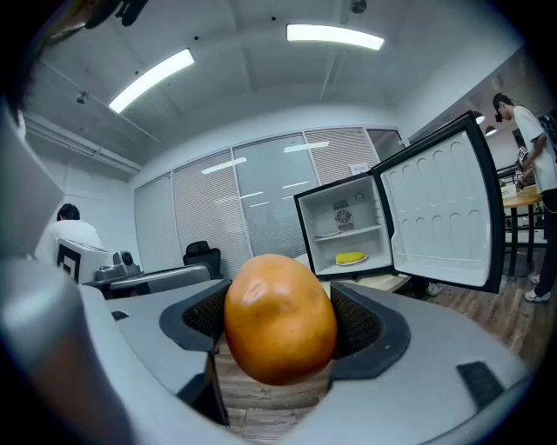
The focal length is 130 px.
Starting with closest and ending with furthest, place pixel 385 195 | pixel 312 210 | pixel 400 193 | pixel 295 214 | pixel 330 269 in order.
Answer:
pixel 400 193 < pixel 385 195 < pixel 330 269 < pixel 312 210 < pixel 295 214

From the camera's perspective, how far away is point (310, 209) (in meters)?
0.785

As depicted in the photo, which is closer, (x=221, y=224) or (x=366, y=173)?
(x=366, y=173)

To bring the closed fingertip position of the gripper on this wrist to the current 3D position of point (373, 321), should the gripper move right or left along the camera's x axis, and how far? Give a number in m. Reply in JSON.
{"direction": "right", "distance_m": 0.044}

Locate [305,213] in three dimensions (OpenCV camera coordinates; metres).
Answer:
(0.133, -0.035, 0.684)

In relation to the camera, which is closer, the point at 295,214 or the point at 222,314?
the point at 222,314

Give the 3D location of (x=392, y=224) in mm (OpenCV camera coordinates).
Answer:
(436, 19, 420)

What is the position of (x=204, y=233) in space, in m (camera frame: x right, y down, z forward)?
(-1.060, 0.189, 1.688)

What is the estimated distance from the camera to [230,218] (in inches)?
66.81

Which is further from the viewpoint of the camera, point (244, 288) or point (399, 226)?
point (399, 226)

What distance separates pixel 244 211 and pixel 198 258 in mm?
844

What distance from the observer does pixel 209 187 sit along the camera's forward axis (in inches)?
67.98

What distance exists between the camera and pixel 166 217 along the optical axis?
1.700 m

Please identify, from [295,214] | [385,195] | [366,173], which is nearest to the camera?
[385,195]

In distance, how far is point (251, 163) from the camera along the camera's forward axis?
1.745 meters

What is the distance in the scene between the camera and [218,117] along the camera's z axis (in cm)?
178.9

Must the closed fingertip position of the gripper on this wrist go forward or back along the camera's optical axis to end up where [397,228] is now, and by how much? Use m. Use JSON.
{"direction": "forward", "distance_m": 0.293}

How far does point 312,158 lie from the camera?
1739mm

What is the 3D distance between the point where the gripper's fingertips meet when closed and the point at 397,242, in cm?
53.1

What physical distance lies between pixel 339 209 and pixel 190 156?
226.6 centimetres

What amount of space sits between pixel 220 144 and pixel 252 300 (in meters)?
2.272

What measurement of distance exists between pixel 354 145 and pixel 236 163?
1.837m

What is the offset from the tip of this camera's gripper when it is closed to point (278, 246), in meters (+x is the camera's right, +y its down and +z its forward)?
(-0.005, 0.288, 1.559)

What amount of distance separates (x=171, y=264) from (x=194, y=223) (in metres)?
0.793

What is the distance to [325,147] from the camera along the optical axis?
5.753 ft

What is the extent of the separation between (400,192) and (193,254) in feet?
6.362

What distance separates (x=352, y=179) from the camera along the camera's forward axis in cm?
53.6
